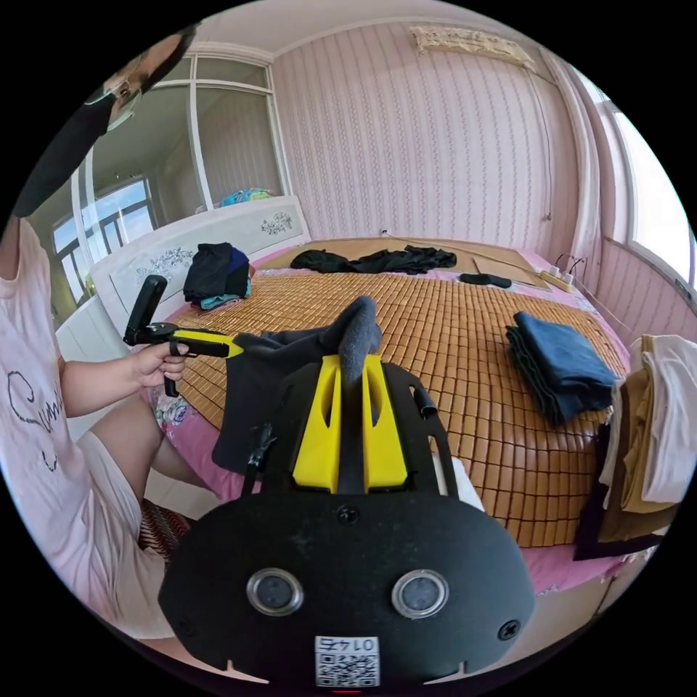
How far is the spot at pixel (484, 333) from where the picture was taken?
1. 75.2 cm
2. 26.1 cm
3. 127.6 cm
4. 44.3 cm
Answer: 4. 44.3 cm
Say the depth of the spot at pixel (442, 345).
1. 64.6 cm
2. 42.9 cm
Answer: 2. 42.9 cm
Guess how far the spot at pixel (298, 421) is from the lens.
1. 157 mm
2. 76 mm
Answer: 2. 76 mm
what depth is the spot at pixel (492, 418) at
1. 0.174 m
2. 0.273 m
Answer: 2. 0.273 m
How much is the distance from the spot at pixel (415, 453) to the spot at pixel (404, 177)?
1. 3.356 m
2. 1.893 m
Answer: 2. 1.893 m
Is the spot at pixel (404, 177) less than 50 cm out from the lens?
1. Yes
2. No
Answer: 2. No
